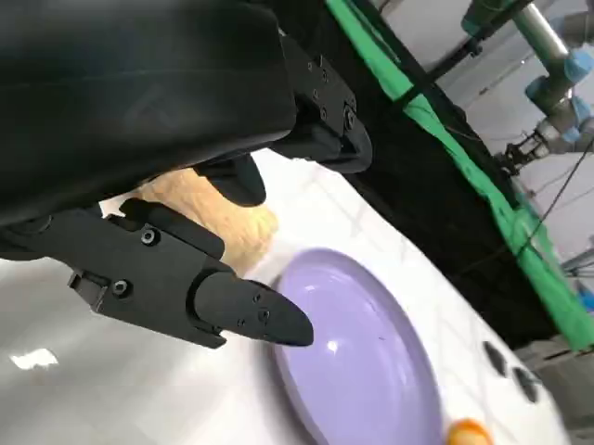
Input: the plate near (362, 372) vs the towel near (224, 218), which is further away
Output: The plate
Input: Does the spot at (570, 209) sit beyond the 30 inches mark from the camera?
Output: Yes
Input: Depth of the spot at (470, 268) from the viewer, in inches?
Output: 35.6 inches
